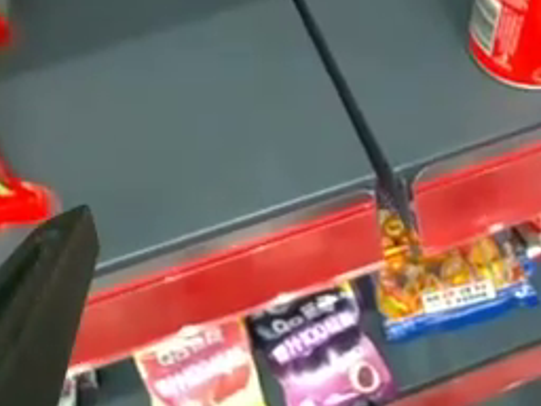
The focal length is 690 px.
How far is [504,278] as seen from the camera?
0.698 m

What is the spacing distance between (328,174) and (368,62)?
0.241 ft

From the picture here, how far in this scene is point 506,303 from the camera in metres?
0.693

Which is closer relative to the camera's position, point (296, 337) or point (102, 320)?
point (102, 320)

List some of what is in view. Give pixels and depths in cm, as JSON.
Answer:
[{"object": "divider rail", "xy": [328, 64], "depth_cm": 38.1}]

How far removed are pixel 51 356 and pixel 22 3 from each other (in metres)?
0.364

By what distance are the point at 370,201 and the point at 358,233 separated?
0.66 inches

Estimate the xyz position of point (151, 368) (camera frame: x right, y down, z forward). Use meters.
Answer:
(-0.119, 0.169, 0.693)

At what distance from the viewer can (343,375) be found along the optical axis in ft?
2.239

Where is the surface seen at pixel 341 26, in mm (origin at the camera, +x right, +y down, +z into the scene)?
(39, -95, 385)

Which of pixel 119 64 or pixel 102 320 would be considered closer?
pixel 102 320

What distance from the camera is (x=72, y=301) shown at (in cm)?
11.7

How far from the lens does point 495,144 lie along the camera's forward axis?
33.2cm

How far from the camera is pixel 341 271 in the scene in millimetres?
341

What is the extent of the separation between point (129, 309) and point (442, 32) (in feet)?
0.712

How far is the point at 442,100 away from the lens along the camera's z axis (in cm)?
35.0

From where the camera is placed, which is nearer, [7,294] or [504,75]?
[7,294]

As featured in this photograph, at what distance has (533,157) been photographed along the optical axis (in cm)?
33.0
